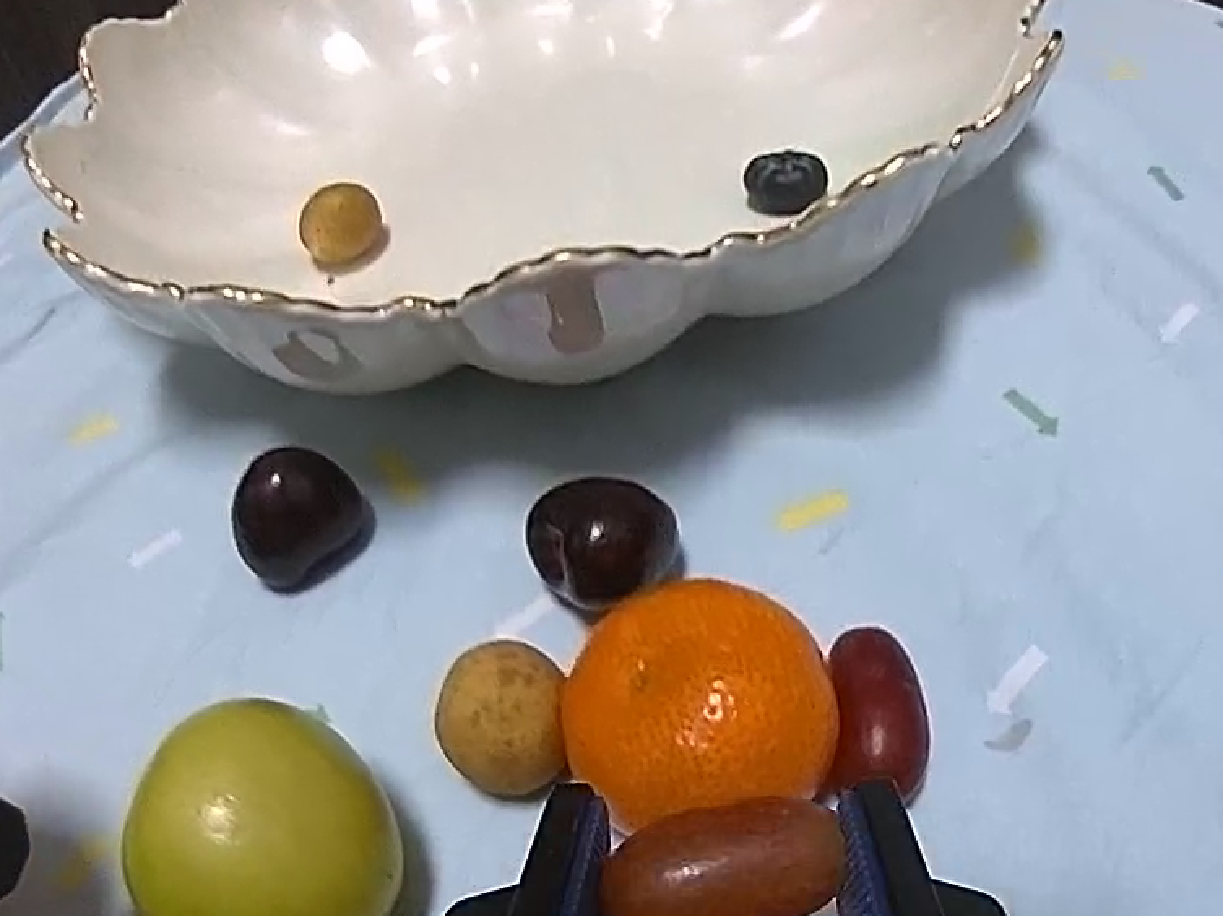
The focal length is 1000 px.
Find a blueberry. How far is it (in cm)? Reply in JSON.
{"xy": [782, 181], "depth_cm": 24.7}
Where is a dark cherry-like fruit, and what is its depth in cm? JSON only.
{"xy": [302, 518], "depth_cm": 19.7}
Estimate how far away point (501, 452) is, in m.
0.223
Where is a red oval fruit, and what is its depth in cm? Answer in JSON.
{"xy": [700, 877], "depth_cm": 11.0}
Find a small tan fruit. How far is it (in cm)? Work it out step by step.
Position in the image: (502, 694)
Opposite edges: (495, 640), (501, 796)
Apparent span = √((501 - 495)² + (796 - 640)²) = 156 px
Real span ≈ 2.7 cm
Depth = focal length × real span / apparent span = 1000 × 2.7 / 156 = 17.3 cm
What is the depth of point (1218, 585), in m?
0.189
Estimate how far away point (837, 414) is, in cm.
22.2
